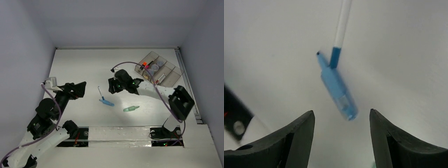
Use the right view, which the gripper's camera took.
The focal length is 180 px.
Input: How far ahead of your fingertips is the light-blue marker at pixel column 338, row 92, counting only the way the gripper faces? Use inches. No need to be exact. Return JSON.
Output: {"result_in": 3}
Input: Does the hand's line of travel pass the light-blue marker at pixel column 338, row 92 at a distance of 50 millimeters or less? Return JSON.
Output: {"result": false}
